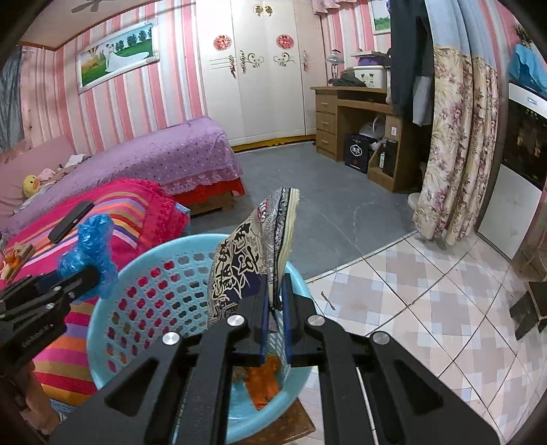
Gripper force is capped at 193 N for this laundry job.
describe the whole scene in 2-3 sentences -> A black gripper is holding a patterned cloth over a light blue basket with holes in it, next to a bed with a bright pink striped cover. Behind it are another bed with a purple cover, white cupboard doors and a wooden desk. The floor is part plain grey and part pale tile, with a floral curtain hanging on the right.
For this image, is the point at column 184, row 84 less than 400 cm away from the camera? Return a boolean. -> True
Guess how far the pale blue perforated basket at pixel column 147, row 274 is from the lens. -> 25 cm.
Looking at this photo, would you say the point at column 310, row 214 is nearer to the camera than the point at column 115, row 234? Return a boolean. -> False
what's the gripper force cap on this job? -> 193 N
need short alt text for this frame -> Gripper holding a patterned cloth over a blue basket in a bedroom.
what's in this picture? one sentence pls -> A dark gripper holds a patterned cloth over a light blue perforated basket in a bedroom with pink striped walls.
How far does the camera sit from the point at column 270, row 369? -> 30 cm.
